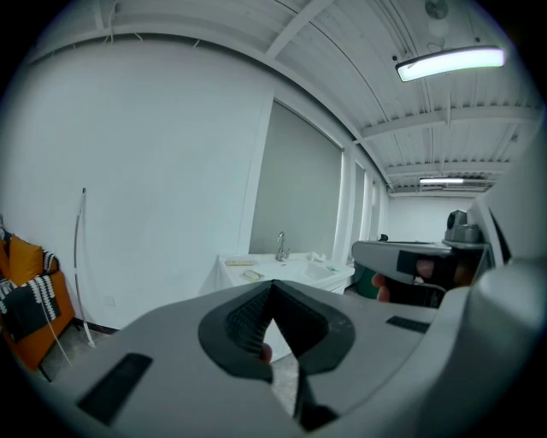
From the camera's point of view, is the spot at 302,146 or the spot at 266,182 farther away?
I'd go with the spot at 302,146.
Compute the norm of the vector from the spot at 285,141 to the spot at 266,182.
Best guess: 1.9 ft.
How far does the spot at 366,225 lie from the point of view of this shot?
Somewhere near 8.3 ft.
The spot at 285,141 vs the spot at 225,225: is the first one nearer the camera? Return a boolean.
False
Let me know the depth of the spot at 312,291.
Maybe 0.3 ft.
What is the depth value of the spot at 287,139?
Estimated at 4.5 ft.
